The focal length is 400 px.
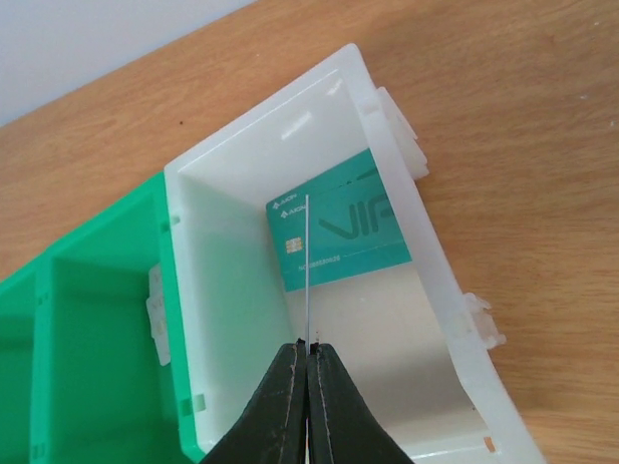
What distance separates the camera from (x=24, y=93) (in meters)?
0.490

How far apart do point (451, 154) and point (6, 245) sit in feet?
1.695

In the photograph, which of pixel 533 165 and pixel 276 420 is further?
pixel 533 165

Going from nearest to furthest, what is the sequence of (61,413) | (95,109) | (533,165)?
(533,165)
(61,413)
(95,109)

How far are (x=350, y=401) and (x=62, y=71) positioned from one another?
20.51 inches

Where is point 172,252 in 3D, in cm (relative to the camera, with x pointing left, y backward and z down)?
(6.9, -19.8, 1.0)

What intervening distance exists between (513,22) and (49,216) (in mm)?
465

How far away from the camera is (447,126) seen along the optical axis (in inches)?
8.70

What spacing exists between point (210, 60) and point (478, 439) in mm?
337

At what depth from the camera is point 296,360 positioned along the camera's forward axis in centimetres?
8.4

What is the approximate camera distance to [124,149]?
382 mm

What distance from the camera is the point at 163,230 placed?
8.06 inches

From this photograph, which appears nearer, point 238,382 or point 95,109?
point 238,382

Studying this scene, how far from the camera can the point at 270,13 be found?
1.039ft

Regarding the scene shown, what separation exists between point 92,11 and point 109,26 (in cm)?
2.0

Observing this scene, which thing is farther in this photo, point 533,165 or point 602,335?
point 533,165

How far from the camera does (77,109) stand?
0.451 metres

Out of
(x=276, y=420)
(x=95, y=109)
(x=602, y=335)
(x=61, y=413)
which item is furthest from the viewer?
(x=95, y=109)

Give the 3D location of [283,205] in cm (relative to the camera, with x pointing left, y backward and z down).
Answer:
(1.7, -25.2, -1.7)

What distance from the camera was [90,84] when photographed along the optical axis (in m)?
0.449

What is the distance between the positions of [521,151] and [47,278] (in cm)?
29.1

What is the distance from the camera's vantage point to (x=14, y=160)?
51.2cm

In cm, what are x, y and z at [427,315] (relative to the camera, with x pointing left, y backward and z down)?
(-6.0, -20.2, 4.2)
